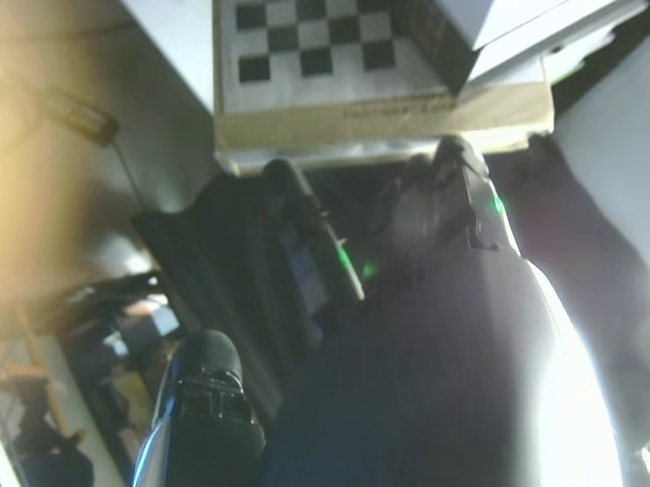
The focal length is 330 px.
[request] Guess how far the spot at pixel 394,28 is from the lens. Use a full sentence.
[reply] The estimated depth of the spot at pixel 394,28 from the camera is 0.140 m.
